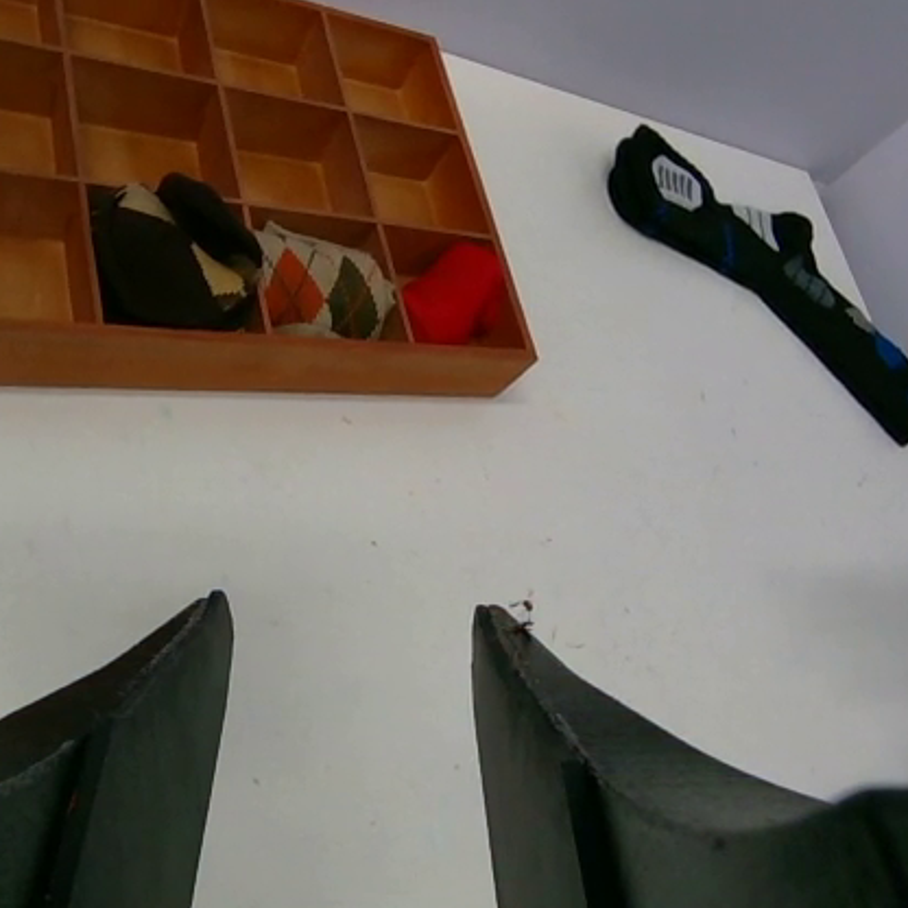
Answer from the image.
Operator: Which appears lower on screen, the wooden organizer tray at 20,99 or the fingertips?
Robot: the fingertips
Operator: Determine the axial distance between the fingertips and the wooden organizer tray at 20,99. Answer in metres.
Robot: 0.383 m
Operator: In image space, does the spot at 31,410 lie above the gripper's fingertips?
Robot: yes
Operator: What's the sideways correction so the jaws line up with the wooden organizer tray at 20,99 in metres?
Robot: 0.195 m left
